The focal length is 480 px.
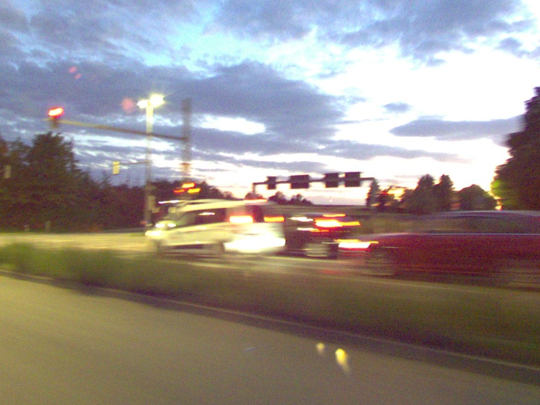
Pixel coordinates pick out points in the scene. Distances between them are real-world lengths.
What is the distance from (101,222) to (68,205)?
16.6 feet

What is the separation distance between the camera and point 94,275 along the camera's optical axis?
8.50m

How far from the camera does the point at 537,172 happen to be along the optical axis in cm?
3386

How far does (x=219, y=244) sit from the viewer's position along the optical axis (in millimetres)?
14330

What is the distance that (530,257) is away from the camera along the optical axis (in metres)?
9.39

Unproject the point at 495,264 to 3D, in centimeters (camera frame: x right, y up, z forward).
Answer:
(412, -112, 974)

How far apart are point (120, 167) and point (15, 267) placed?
3303 cm

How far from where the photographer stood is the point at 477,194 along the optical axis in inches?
1557

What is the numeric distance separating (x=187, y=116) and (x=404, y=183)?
44.1 ft

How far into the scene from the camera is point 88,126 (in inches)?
864

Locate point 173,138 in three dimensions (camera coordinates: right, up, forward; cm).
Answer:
(-541, 347, 2644)

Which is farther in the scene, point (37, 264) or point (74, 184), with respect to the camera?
point (74, 184)

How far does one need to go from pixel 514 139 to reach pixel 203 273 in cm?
3730

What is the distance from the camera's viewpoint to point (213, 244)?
1424cm

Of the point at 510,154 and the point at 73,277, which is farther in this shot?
the point at 510,154

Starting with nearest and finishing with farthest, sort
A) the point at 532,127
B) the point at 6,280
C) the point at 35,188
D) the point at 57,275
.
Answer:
the point at 57,275
the point at 6,280
the point at 532,127
the point at 35,188

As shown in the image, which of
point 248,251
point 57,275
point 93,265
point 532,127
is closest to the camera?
point 93,265

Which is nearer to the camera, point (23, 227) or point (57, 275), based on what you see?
point (57, 275)

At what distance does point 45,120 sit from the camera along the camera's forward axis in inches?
799

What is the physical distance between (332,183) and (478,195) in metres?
35.7

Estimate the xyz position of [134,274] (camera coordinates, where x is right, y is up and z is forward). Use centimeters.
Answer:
(-235, -121, 809)

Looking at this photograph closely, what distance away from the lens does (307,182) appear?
254 feet

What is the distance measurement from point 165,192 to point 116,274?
6860cm
